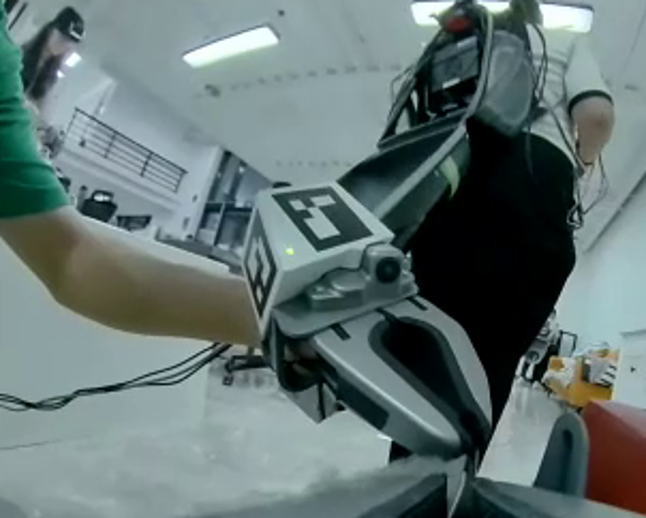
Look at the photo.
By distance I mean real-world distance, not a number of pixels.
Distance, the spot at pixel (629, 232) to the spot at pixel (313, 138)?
roughly 434.1 centimetres
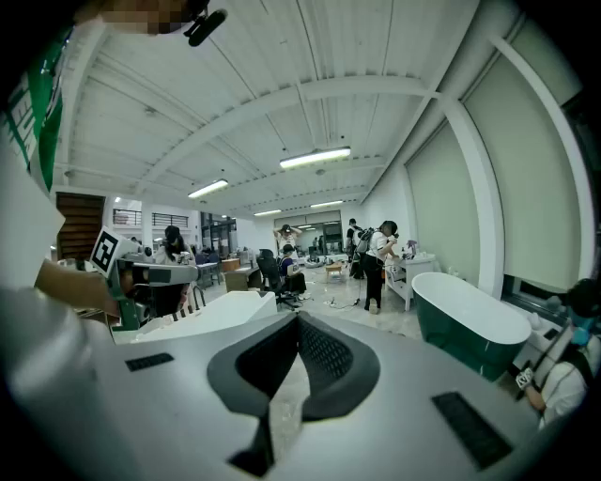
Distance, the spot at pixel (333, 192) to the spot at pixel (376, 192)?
roughly 138.0 centimetres
